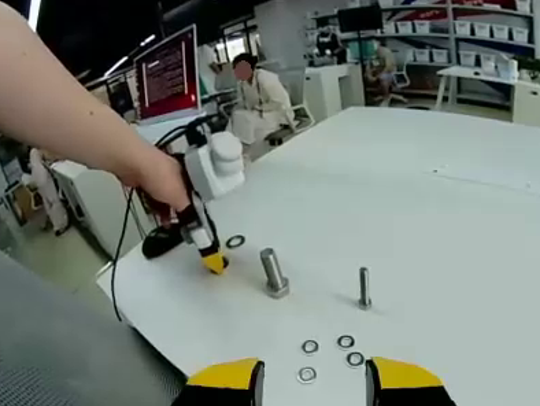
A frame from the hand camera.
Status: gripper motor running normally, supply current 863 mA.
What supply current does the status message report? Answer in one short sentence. The reported supply current is 863 mA.
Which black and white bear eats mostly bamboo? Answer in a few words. The giant panda
Is the table at (276,272) nearer to the point the photo was taken from than the point at (63,210)? Reply YES or NO. YES
What distance separates the point at (372,99) from the table at (276,272)? (in meters) Roughly is fine. about 4.3 metres
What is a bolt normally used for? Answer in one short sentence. It is used to fasten parts together.
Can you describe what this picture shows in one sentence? Bolts and small metal rings stand or lie on a white table while a person's arm reaches in with a yellow-tipped hand-held device, with people and shelves in the room behind.
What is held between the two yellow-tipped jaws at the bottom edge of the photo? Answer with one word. Nothing
